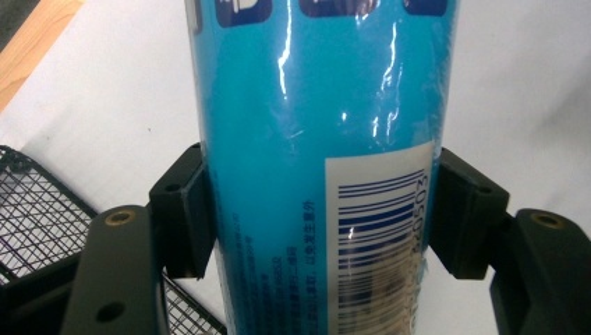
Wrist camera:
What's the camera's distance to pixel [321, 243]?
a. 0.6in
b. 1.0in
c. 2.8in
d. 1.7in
c. 2.8in
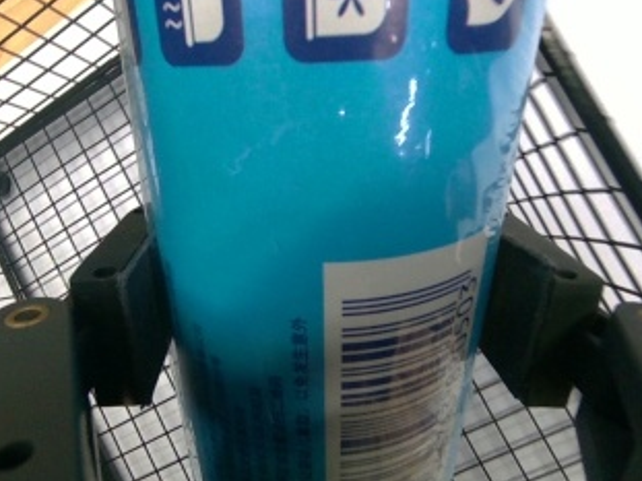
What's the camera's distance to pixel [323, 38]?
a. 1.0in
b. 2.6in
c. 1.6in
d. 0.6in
c. 1.6in
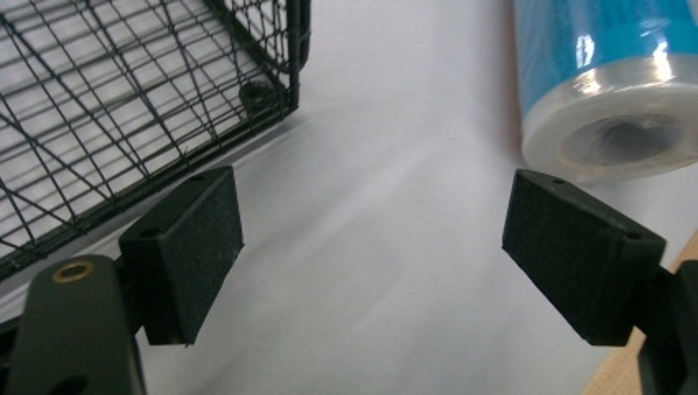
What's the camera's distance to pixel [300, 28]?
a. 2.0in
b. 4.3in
b. 4.3in
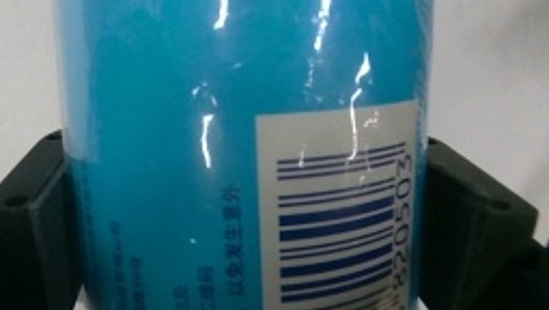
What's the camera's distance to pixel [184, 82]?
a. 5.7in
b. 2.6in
b. 2.6in
